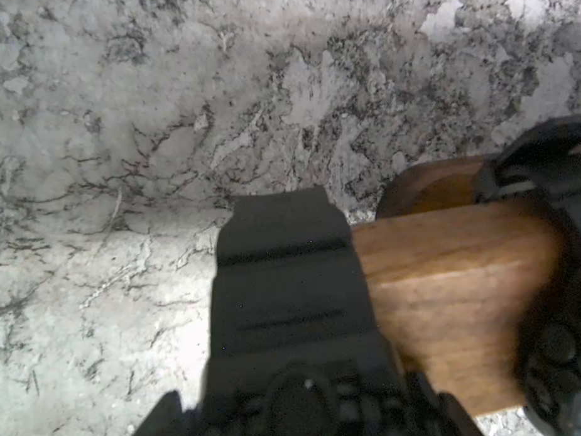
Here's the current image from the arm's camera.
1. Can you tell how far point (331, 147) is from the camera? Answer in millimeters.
166 millimeters.
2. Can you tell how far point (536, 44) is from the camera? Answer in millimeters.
169 millimeters.
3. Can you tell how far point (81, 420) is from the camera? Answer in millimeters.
176 millimeters.
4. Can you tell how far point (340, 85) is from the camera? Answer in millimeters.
161 millimeters.
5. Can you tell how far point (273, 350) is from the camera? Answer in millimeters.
78 millimeters.
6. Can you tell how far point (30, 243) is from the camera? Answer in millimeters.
158 millimeters.
